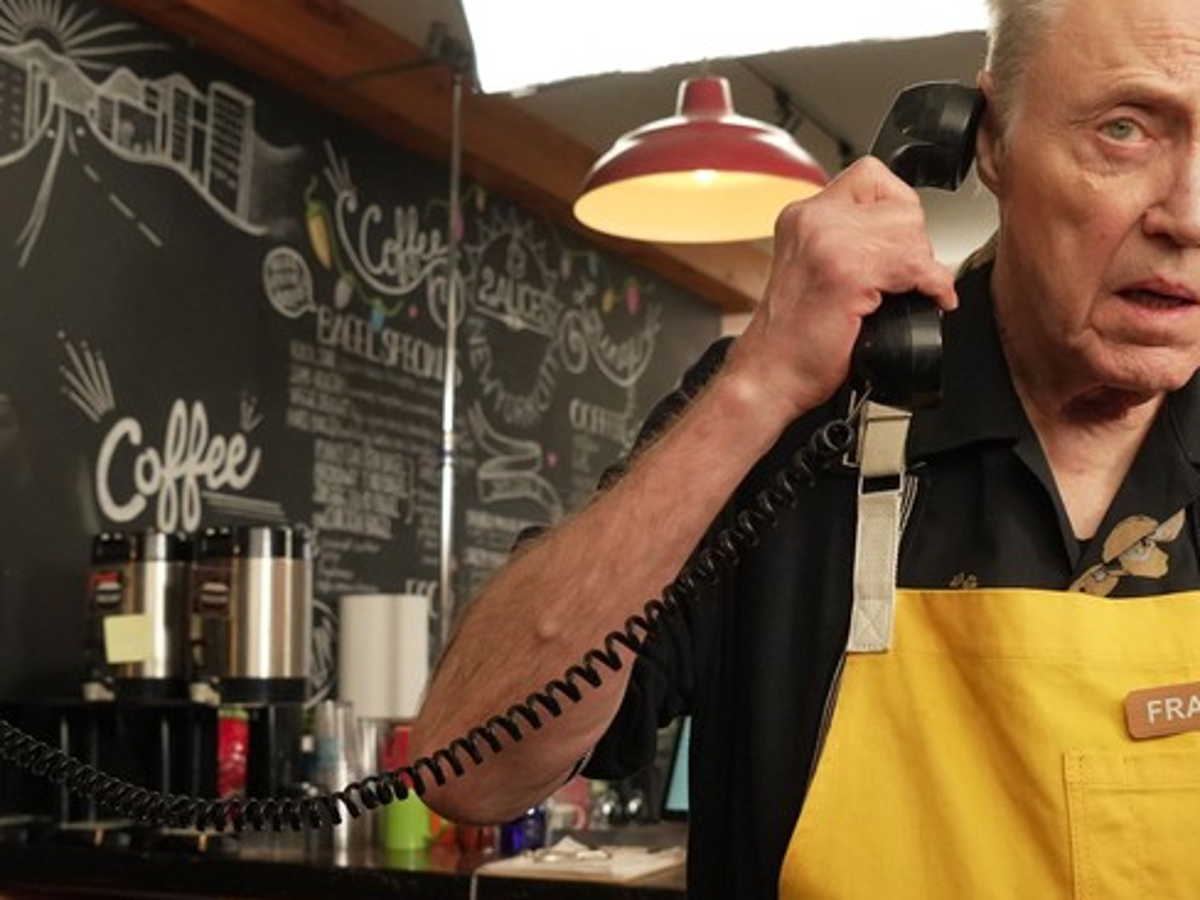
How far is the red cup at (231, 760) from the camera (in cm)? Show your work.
Edge pixels: (233, 711), (232, 798)
Physical span ≈ 16.3 cm
Apparent span = sqrt((233 - 232)^2 + (798 - 711)^2) = 87 px
Focal length ≈ 1780 px
Distance from the camera = focal length * physical span / apparent span = 1780 * 16.3 / 87 = 333.5 cm
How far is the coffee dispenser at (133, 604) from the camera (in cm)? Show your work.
Edge pixels: (141, 530), (141, 699)
Physical span ≈ 33.5 cm
Apparent span = 699 - 530 = 169 px
Distance from the camera = focal length * physical span / apparent span = 1780 * 33.5 / 169 = 352.8 cm
